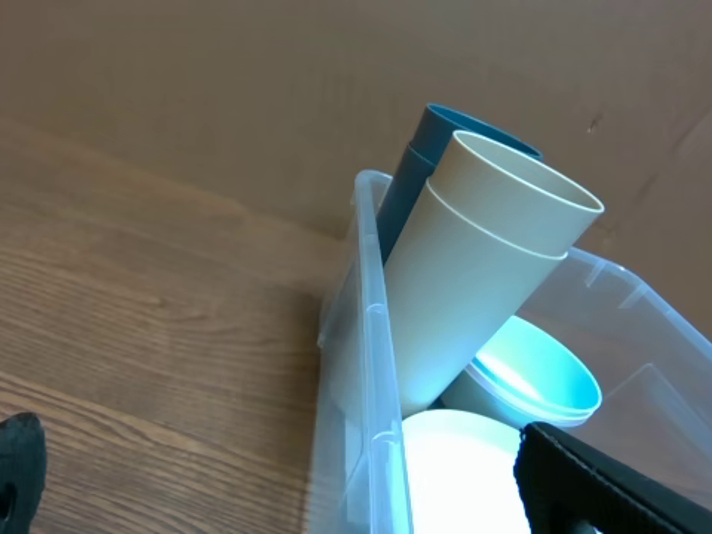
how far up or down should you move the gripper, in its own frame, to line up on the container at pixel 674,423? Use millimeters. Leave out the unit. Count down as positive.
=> 184
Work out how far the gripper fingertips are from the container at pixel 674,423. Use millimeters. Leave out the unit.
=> 392
